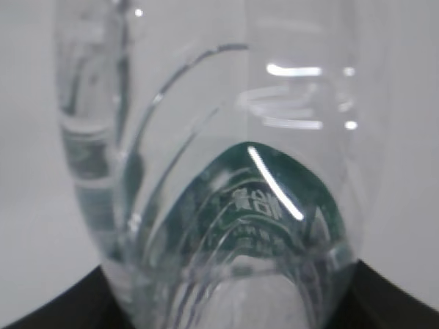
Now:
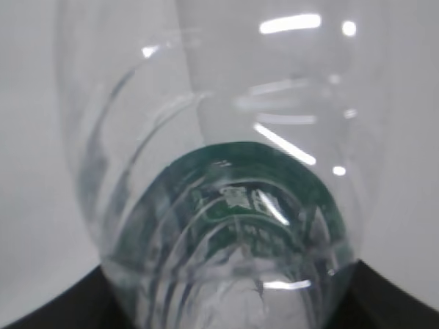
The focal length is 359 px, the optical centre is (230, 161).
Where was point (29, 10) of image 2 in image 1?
out of view
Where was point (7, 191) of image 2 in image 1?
out of view
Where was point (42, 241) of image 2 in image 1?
out of view
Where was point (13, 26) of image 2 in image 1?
out of view
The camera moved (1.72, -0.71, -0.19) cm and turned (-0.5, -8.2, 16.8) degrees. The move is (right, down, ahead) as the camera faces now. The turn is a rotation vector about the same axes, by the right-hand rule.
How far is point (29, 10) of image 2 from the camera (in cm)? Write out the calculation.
Same point in image 1: out of view, so can't triangulate
Depth ≈ 32.8 cm
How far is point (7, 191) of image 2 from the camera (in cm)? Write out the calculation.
Same point in image 1: out of view, so can't triangulate
Depth ≈ 27.9 cm
